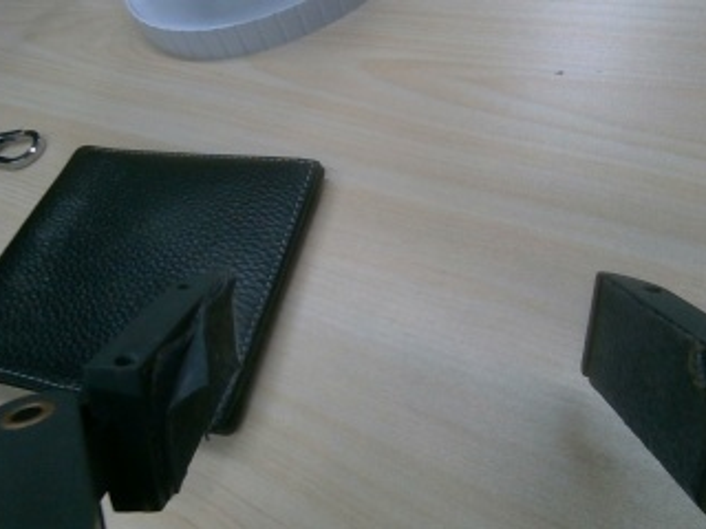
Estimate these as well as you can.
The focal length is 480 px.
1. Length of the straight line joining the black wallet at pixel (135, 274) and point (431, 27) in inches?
6.3 inches
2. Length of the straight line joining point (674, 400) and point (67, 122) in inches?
10.9 inches
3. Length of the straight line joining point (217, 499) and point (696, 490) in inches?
4.4 inches
